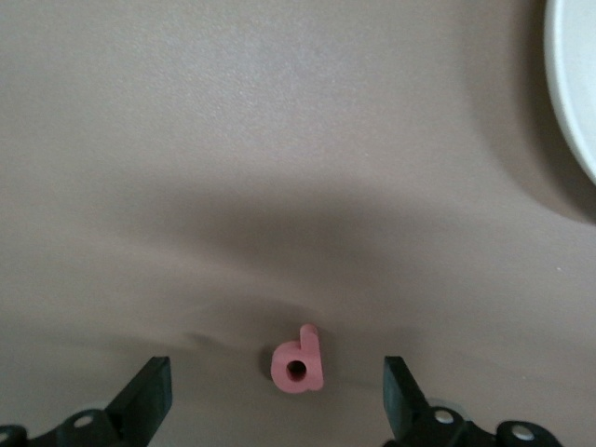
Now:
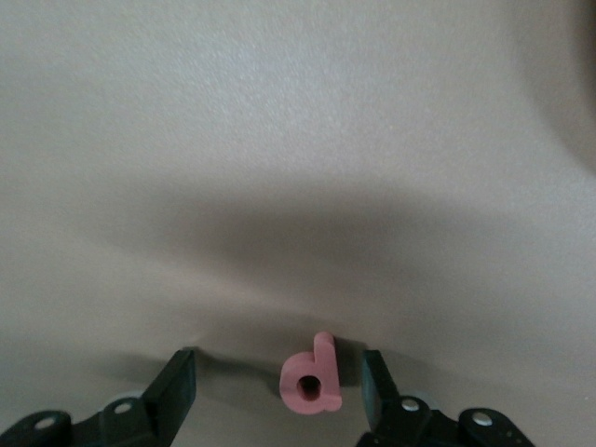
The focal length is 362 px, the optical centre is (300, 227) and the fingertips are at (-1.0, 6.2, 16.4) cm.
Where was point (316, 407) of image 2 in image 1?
[301, 387]
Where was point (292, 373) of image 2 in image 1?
[281, 359]
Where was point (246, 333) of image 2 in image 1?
[238, 319]
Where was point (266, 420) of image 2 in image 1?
[256, 396]
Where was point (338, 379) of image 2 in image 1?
[321, 363]
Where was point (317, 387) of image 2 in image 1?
[302, 370]
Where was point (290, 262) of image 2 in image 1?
[280, 256]
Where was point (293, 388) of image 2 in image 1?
[282, 371]
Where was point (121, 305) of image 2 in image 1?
[124, 292]
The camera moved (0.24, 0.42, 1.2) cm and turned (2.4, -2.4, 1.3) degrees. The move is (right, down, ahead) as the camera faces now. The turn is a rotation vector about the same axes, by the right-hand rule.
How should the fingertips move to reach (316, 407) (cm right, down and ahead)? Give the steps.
In image 1: (301, 387)
Lens distortion: small
Corrected for the turn = (301, 387) rotated by (-2.4, 2.4, -1.3) degrees = (320, 405)
Parallax in x = 320 - 316 = 4 px, too small to triangulate
Estimated depth ≈ 14.9 cm
Right of the camera = (x - centre x) × depth / focal length = (316 - 300) × 14.9 / 362 = 0.7 cm
Down from the camera = (y - centre y) × depth / focal length = (407 - 227) × 14.9 / 362 = 7.4 cm
From the fingertips = (right, down, depth) - fingertips = (0.7, 7.4, 14.9) - (-1.0, 6.2, 16.4) = (1.7, 1.2, -1.5) cm
Would closing now pinch that exact spot? maybe
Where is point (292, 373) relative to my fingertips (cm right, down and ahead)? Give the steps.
In image 1: (281, 359)
Lens distortion: small
Corrected for the turn = (281, 359) rotated by (-2.4, 2.4, -1.3) degrees = (299, 377)
Parallax in x = 299 - 292 = 7 px, too small to triangulate
Estimated depth ≈ 14.7 cm
Right of the camera = (x - centre x) × depth / focal length = (292 - 300) × 14.7 / 362 = -0.3 cm
Down from the camera = (y - centre y) × depth / focal length = (373 - 227) × 14.7 / 362 = 5.9 cm
From the fingertips = (right, down, depth) - fingertips = (-0.3, 5.9, 14.7) - (-1.0, 6.2, 16.4) = (0.7, -0.3, -1.7) cm
Would closing now pinch that exact spot? yes
